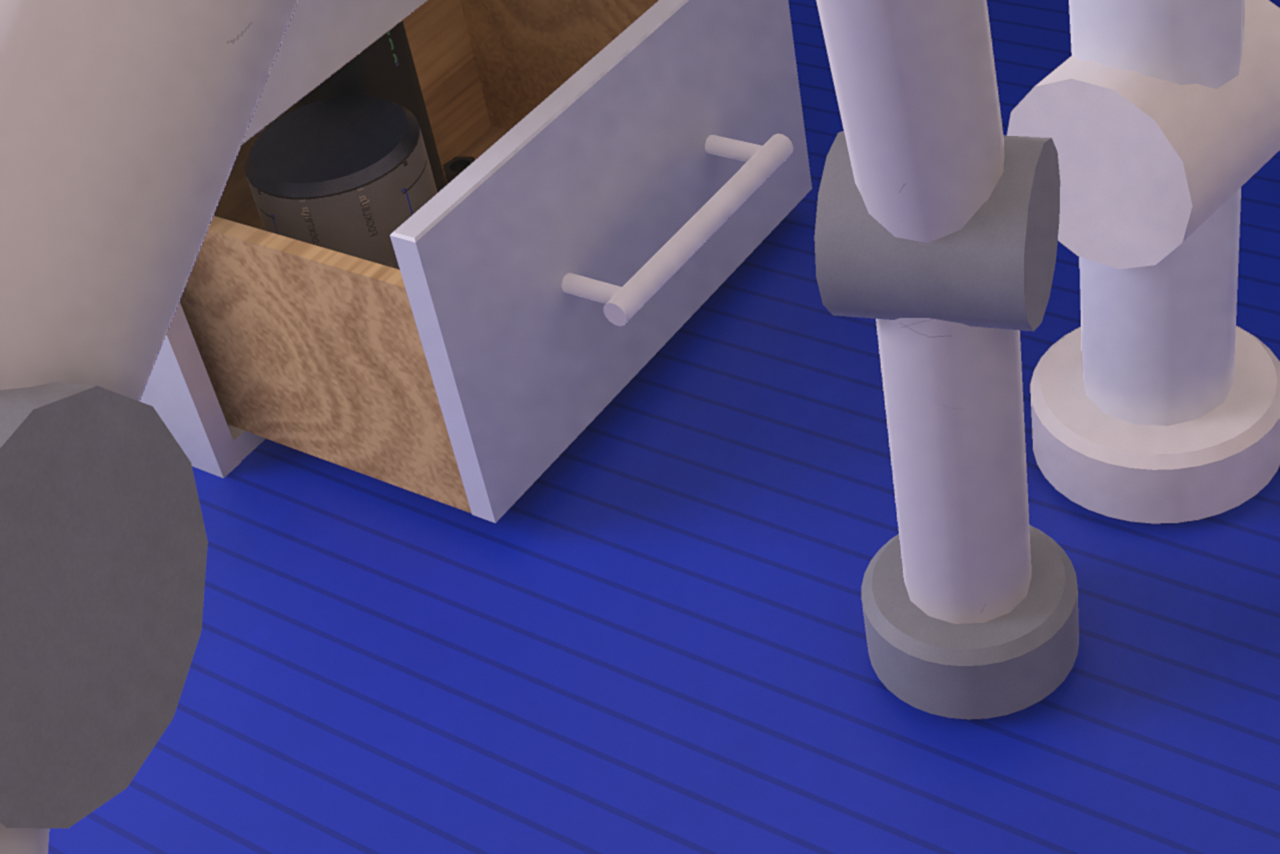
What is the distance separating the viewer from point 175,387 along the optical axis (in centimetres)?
83.2

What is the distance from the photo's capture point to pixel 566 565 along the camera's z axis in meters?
0.782

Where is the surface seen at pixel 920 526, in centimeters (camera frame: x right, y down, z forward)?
(9.3, 3.3, 65.5)

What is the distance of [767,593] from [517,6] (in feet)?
1.146

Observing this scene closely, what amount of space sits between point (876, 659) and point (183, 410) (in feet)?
1.061

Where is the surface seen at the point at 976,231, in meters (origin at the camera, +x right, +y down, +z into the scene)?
(0.096, -0.056, 0.566)

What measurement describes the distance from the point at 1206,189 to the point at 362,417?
13.44 inches

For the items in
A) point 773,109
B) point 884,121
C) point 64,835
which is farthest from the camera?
point 773,109

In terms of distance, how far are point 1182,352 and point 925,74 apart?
0.780 ft

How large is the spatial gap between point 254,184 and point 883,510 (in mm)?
285

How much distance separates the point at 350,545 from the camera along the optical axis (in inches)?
31.95

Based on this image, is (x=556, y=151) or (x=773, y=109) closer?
(x=556, y=151)

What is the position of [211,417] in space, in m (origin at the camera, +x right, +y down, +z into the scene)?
(-0.182, -0.004, 0.842)

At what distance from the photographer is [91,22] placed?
254mm

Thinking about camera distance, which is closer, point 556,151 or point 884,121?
point 884,121

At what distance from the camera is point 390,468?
81.1 cm

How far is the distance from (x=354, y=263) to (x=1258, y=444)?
1.119ft

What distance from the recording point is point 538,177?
0.750 metres

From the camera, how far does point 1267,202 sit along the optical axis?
888 millimetres

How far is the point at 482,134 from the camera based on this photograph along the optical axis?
1.014m

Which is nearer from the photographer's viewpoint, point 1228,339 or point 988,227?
point 988,227

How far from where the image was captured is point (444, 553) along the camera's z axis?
799 millimetres

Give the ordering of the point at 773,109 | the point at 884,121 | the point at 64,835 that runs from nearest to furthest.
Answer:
the point at 884,121 < the point at 64,835 < the point at 773,109
